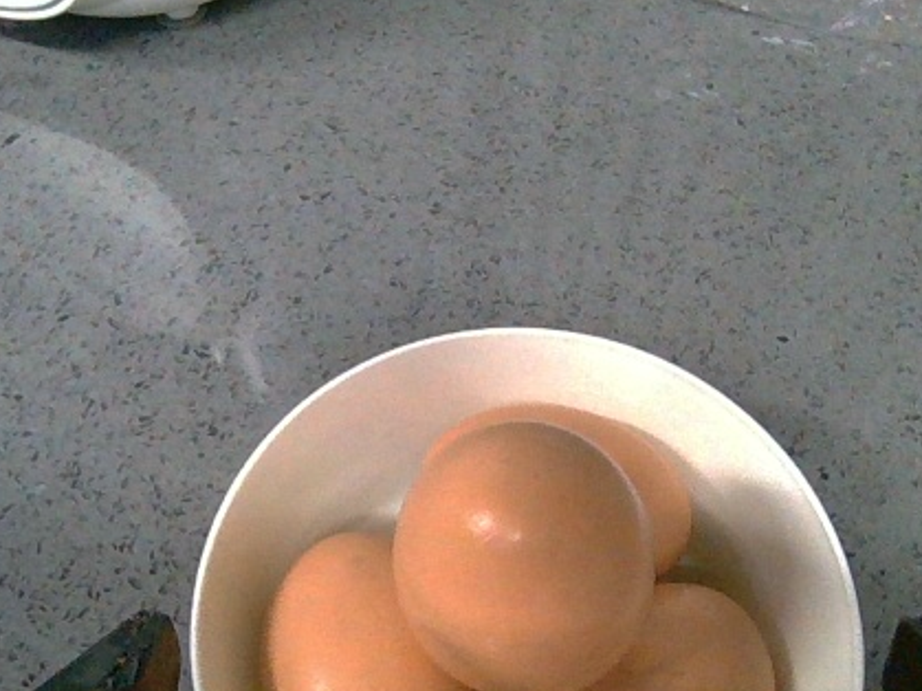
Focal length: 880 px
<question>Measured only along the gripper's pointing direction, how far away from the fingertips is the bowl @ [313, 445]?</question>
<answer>Approx. 2.9 inches</answer>
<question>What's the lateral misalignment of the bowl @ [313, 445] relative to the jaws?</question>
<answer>Left by 1.3 inches</answer>
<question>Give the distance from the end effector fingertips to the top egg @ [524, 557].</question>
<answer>Approx. 0.9 inches</answer>
